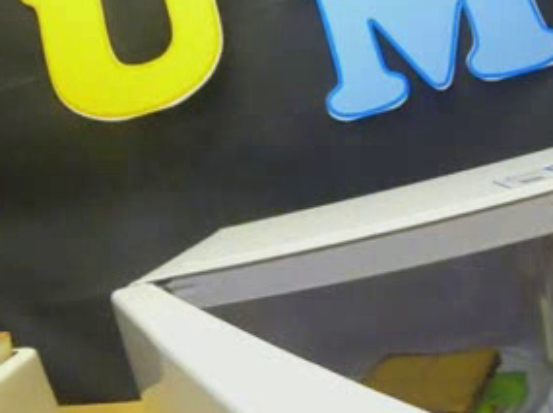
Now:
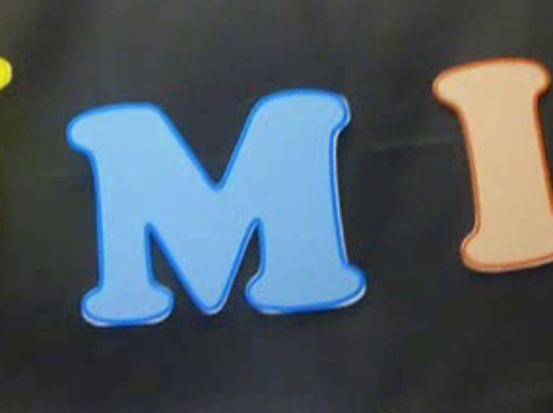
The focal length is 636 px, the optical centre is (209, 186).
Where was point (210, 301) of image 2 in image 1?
[439, 78]
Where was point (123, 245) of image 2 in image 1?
[352, 42]
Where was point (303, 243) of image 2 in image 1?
[505, 14]
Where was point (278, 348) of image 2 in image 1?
[513, 109]
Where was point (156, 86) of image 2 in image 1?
out of view
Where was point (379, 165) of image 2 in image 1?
out of view
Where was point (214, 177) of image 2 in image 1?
out of view
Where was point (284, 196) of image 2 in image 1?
out of view
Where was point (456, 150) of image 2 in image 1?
out of view
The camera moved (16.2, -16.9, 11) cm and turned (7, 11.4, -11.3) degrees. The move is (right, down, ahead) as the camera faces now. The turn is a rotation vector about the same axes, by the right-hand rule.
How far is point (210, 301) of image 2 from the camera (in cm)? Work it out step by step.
In image 1: (439, 78)
Lens distortion: too large to triangulate
Depth by eye ~ 72.5 cm
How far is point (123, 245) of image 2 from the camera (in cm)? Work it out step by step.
In image 1: (352, 42)
Lens distortion: too large to triangulate
Depth by eye ~ 74.7 cm
